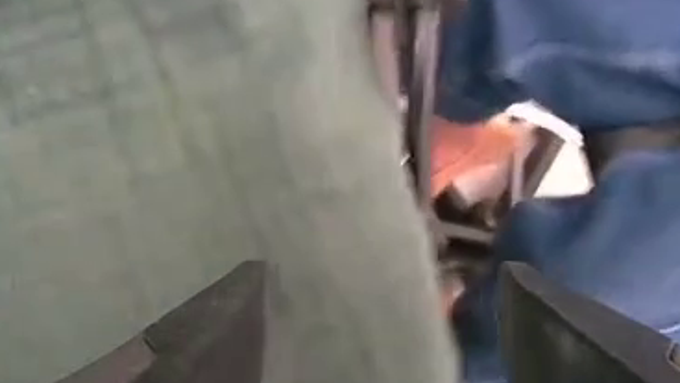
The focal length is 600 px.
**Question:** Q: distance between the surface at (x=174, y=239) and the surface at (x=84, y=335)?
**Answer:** 2.5 cm.

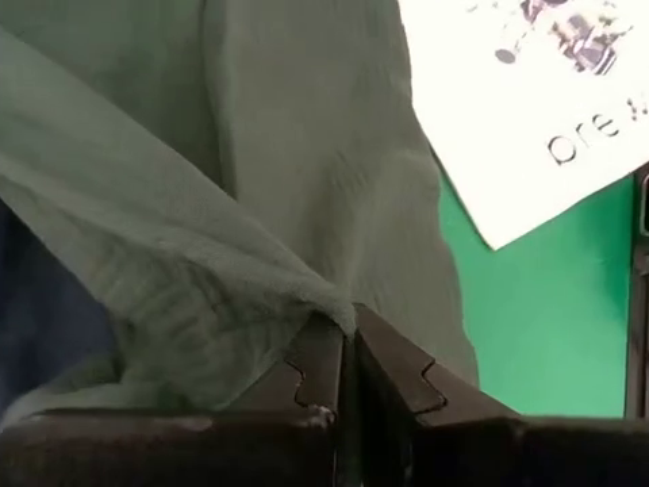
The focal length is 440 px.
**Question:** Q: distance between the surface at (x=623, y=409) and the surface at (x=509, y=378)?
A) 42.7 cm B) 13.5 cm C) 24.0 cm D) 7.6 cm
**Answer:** D)

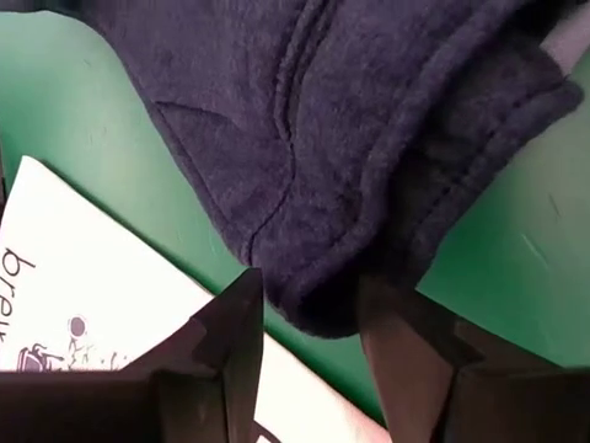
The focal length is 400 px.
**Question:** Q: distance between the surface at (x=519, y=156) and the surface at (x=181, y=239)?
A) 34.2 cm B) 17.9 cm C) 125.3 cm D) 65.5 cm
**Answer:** B)

